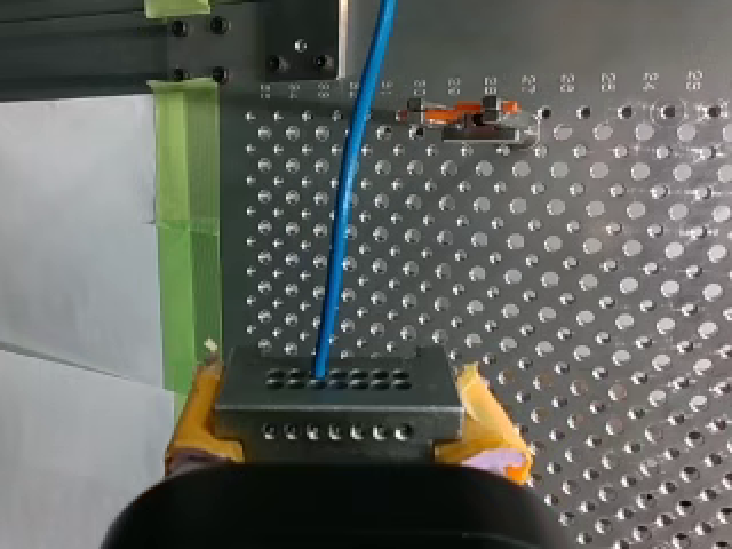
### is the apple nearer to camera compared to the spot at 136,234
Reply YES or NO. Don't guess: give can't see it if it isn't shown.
can't see it

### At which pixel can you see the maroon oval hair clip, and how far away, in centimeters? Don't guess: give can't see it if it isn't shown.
can't see it

### Give me the range from the camera to the spot at 227,35.
43.6 cm

### Point to the small orange-tipped metal clip. Don't guess: give can't see it if it isn't shown.
463,113

